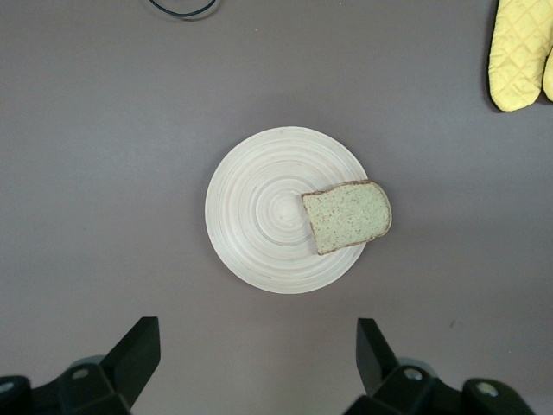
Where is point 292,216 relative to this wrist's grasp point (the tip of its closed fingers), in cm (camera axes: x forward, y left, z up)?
(47.1, -3.5, 5.2)

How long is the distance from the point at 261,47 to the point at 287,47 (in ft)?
0.153

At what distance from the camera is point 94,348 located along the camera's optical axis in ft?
2.215

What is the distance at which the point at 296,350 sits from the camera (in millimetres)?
684

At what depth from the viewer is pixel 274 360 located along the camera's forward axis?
686mm

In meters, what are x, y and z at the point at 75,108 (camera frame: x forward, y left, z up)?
(0.609, 0.374, 0.188)

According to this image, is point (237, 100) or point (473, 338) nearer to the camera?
point (237, 100)

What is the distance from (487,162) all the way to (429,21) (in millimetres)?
281

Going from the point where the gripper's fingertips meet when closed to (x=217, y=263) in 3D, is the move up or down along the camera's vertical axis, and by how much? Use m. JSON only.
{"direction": "down", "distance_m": 0.040}

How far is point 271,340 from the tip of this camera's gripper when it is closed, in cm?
55.4

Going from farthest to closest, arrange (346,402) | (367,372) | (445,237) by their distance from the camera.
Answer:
(346,402), (445,237), (367,372)

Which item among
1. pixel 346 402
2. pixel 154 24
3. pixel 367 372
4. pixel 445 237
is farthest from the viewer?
pixel 346 402

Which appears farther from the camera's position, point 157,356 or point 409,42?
point 409,42

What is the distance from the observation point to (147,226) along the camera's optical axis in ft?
2.112

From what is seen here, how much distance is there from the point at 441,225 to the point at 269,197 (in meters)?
0.340

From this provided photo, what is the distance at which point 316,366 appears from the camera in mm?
689

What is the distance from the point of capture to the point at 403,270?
26.14 inches

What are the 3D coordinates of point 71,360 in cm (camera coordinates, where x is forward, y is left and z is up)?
(67.8, 42.5, -30.4)

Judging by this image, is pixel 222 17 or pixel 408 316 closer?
pixel 222 17

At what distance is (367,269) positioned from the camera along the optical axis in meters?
0.665

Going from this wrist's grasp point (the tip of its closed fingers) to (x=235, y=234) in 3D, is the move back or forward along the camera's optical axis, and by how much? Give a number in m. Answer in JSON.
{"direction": "forward", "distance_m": 0.464}

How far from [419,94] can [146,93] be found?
0.502m

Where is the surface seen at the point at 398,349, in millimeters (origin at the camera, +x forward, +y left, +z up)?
(686, -246, -285)

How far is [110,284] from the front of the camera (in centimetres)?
65.7

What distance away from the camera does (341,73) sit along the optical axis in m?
0.610

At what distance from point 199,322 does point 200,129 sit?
379mm

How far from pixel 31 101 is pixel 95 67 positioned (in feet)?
0.439
